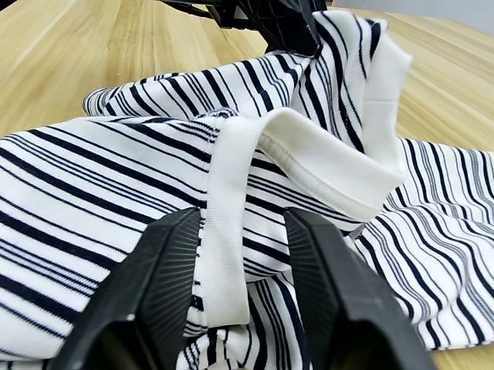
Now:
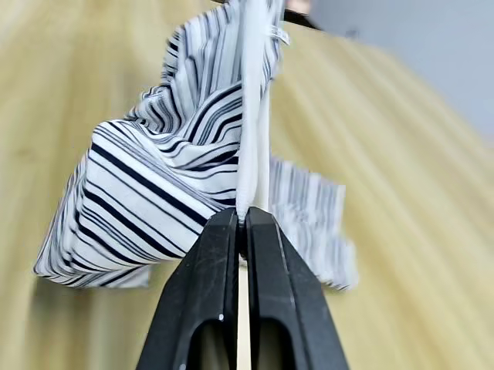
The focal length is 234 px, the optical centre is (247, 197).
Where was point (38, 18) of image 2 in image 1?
[80, 33]
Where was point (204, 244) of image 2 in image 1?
on the gripper
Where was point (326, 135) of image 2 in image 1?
[445, 106]
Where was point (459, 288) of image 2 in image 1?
out of view
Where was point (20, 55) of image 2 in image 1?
[59, 65]
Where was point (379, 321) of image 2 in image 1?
out of view
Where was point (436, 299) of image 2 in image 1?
out of view
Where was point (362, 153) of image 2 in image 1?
out of view
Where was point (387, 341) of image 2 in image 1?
out of view
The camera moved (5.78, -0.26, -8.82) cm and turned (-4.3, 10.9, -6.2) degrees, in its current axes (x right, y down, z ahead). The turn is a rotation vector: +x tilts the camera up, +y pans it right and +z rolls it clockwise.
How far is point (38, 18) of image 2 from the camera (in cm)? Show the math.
In image 1: (80, 33)
Lens distortion: too large to triangulate
Estimated depth ≈ 33.6 cm
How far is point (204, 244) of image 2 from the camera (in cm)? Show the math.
In image 1: it moves with the camera, so can't triangulate
Estimated depth ≈ 7.1 cm
